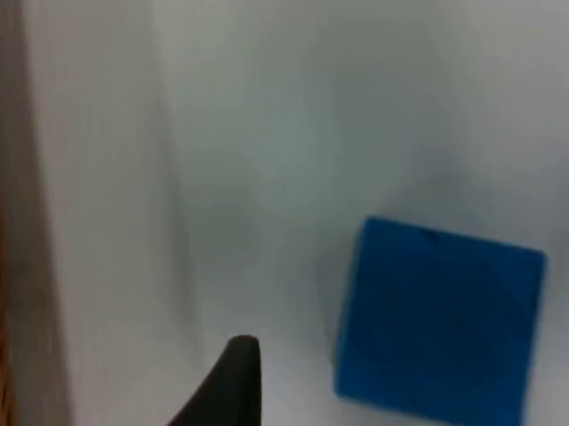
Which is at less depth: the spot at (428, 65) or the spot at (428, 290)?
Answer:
The spot at (428, 290).
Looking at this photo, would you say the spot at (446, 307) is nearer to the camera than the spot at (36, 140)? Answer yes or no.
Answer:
Yes.
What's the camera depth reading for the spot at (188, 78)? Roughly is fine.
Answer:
21 centimetres.
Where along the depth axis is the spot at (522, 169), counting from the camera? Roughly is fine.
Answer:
20 centimetres.
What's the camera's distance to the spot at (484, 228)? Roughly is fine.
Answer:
20 centimetres.
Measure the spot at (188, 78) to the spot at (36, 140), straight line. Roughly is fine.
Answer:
6 centimetres.
